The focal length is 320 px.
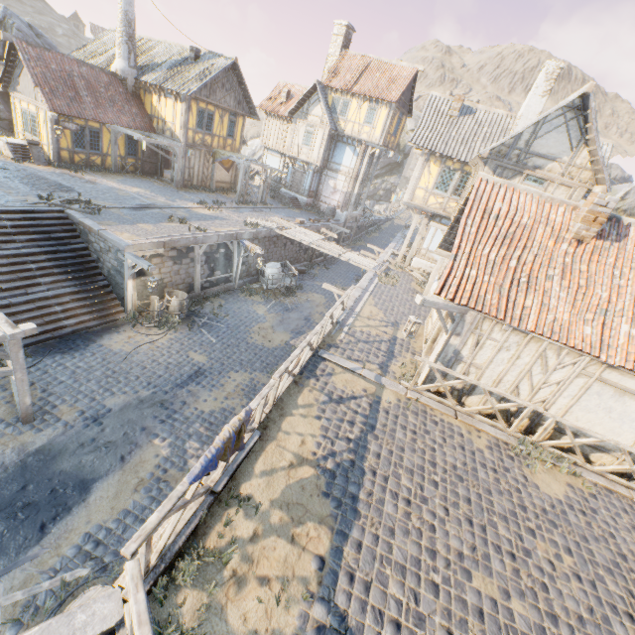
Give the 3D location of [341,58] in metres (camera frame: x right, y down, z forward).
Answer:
(2.06, -22.04, 26.97)

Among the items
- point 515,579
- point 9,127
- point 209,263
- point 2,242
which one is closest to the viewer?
point 515,579

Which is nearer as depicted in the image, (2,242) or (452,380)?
(452,380)

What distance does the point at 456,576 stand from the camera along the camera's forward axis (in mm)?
5211

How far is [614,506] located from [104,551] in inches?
464

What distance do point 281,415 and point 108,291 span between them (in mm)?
10953

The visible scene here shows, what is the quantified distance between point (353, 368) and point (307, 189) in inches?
973

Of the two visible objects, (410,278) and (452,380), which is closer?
(452,380)

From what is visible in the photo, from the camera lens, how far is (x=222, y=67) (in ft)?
68.9

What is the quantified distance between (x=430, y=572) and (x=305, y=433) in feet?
10.4

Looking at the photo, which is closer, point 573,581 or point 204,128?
point 573,581

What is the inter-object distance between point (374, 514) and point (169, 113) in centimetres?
2630

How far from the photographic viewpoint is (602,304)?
26.3 feet

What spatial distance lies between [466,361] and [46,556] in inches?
416

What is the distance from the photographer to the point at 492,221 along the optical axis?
894 cm

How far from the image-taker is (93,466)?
8227mm

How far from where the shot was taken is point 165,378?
37.7 ft

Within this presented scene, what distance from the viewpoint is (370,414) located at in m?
8.02

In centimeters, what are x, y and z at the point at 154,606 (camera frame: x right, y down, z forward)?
(-200, 355, 390)

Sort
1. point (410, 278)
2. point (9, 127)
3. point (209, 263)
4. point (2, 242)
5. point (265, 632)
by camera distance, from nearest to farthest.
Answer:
point (265, 632)
point (2, 242)
point (209, 263)
point (410, 278)
point (9, 127)

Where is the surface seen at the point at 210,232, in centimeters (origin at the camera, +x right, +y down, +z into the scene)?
(-553, -440, 1647)

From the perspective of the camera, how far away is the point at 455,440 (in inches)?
319

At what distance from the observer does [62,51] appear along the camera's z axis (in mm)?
63156
